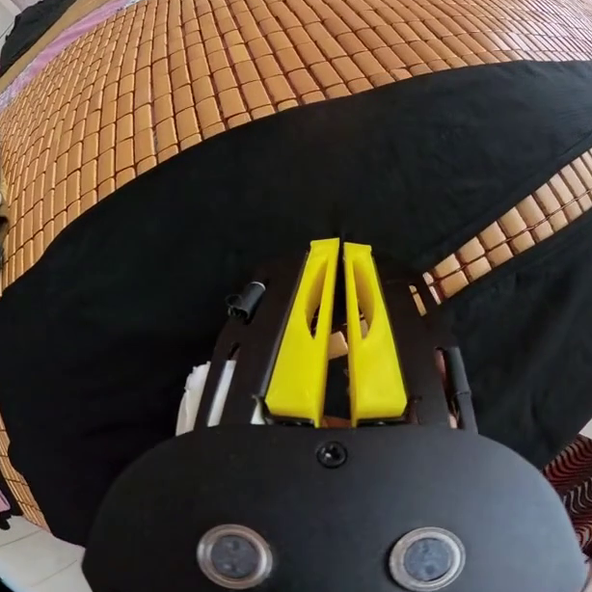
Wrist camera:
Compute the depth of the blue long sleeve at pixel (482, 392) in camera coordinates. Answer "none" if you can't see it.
none
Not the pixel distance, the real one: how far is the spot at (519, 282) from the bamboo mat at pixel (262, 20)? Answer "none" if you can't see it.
roughly 421 millimetres
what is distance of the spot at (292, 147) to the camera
roughly 197 millimetres
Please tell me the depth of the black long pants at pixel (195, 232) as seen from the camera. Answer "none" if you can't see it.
roughly 199 millimetres
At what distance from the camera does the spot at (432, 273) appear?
roughly 179 millimetres
